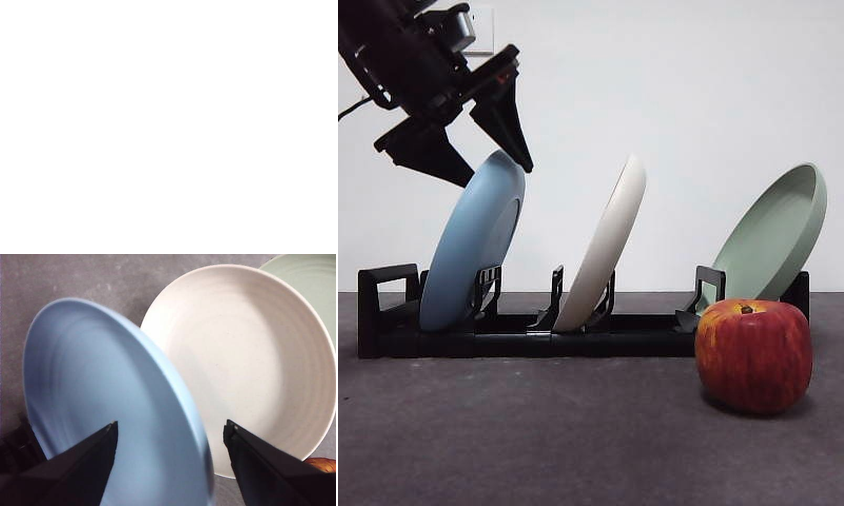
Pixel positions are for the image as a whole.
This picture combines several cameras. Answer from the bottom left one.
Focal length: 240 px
**In the direction the gripper is pointing, how far off is the blue plate seen at <113, 406>?**
2.1 inches

**What horizontal-and-vertical displacement aligns the gripper with the cream-white plate seen at <246, 359>?**
right by 2.8 inches, up by 0.4 inches

**Which way must you shift to be aligned with the blue plate seen at <113, 406>: left or right?**
left

**If the end effector travels 7 inches straight along where it's pointed, does it stop short of the cream-white plate seen at <246, 359>?**
no

